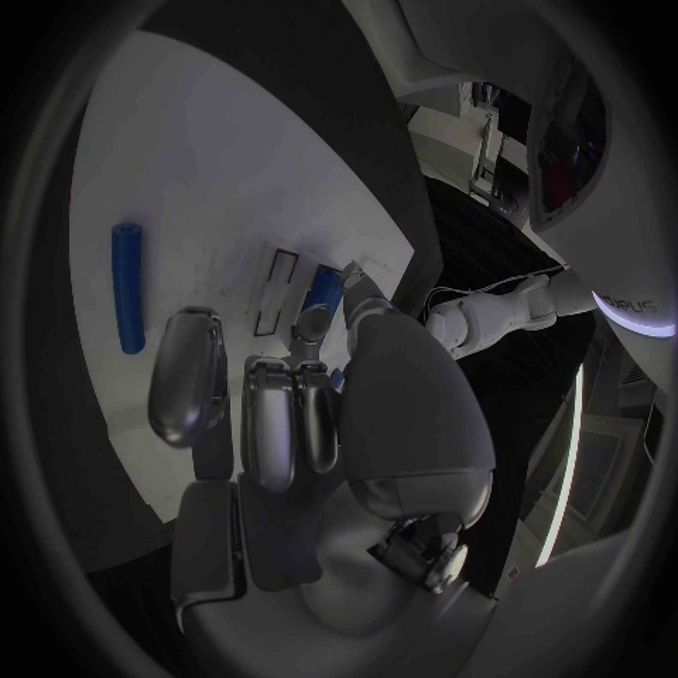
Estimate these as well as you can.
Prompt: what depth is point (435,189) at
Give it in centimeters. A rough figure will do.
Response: 114 centimeters or so.

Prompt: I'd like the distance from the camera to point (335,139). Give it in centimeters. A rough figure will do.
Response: Maybe 11 centimeters.

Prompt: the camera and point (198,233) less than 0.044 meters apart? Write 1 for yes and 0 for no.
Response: 0

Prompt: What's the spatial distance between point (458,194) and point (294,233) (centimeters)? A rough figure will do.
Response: I get 155 centimeters.

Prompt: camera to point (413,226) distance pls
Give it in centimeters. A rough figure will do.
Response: Approximately 27 centimeters.

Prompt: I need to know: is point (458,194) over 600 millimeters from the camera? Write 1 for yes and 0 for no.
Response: 1

